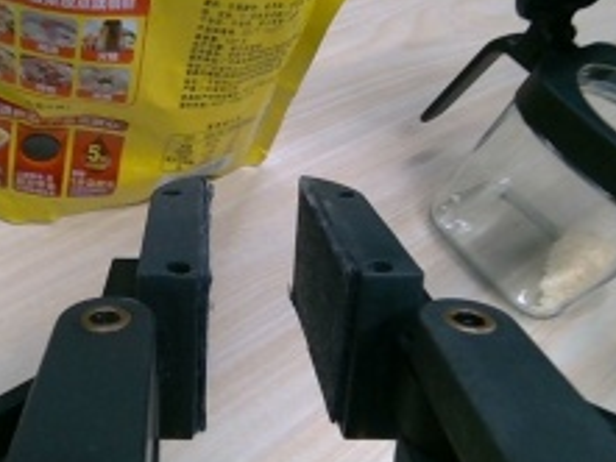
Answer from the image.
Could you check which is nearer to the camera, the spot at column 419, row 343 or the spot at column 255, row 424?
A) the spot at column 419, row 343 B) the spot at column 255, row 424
A) the spot at column 419, row 343
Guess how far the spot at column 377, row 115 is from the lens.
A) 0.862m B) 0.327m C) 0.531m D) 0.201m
B) 0.327m
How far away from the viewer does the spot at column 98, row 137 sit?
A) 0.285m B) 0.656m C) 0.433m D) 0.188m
D) 0.188m
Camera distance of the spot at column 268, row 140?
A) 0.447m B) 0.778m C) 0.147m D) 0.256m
D) 0.256m
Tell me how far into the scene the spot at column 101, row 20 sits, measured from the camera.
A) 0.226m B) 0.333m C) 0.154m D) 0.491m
C) 0.154m
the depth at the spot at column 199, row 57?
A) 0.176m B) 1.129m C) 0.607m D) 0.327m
A) 0.176m
